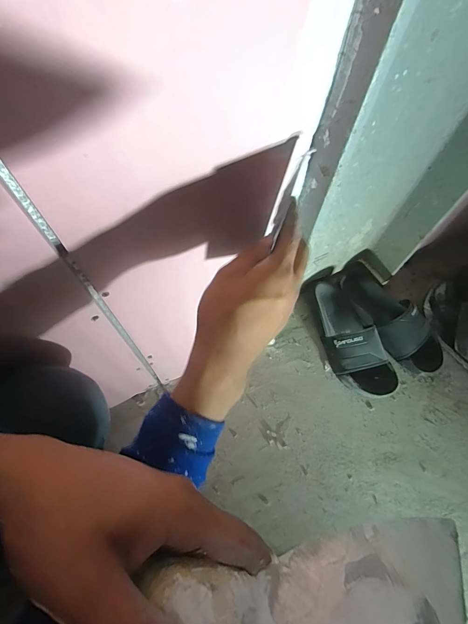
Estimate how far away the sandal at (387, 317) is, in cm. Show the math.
Edge pixels: (355, 266), (433, 371)
Actual size ≈ 28.4 cm
Size in the image = √((433 - 355)² + (371 - 266)²) = 131 px
Focal length ≈ 320 px
Depth = focal length × actual size / size in the image = 320 × 28.4 / 131 = 69.4 cm
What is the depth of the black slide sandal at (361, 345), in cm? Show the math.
Edge pixels: (323, 280), (375, 395)
Actual size ≈ 26.3 cm
Size in the image = √((375 - 323)² + (395 - 280)²) = 126 px
Depth = focal length × actual size / size in the image = 320 × 26.3 / 126 = 66.8 cm
